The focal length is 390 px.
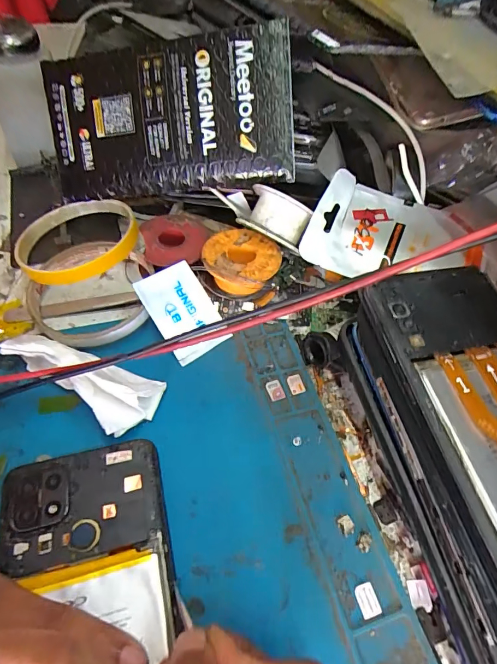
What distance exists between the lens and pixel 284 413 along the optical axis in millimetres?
229

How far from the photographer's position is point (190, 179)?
0.897 feet

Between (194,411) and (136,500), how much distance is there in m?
0.057

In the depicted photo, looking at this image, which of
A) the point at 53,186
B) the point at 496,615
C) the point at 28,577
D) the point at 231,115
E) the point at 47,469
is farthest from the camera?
the point at 53,186

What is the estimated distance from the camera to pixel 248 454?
8.47 inches

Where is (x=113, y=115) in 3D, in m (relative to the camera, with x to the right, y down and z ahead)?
(-0.095, -0.152, 0.271)

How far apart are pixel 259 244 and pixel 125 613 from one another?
219 millimetres

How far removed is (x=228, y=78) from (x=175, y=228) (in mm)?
103

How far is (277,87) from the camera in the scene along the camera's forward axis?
24.8 centimetres

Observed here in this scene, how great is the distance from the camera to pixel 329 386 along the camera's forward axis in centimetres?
24.2

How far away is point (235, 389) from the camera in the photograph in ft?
0.776

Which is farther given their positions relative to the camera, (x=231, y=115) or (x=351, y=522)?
(x=231, y=115)

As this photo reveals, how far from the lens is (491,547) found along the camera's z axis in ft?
0.445

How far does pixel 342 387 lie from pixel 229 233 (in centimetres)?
13.3

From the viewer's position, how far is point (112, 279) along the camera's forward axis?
28.5 cm

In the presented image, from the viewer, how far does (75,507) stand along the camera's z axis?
0.184 metres

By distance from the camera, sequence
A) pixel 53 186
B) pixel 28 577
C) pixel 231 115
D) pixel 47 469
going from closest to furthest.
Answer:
pixel 28 577 < pixel 47 469 < pixel 231 115 < pixel 53 186

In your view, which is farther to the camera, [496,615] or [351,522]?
[351,522]

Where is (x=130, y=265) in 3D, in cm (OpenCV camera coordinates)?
(-9.0, -5.0, 29.2)

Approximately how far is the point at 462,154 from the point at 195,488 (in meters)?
0.294

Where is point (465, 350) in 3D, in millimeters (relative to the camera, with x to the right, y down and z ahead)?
(100, 9, 178)

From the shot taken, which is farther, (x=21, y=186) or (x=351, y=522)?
(x=21, y=186)

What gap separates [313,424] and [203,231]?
0.161m
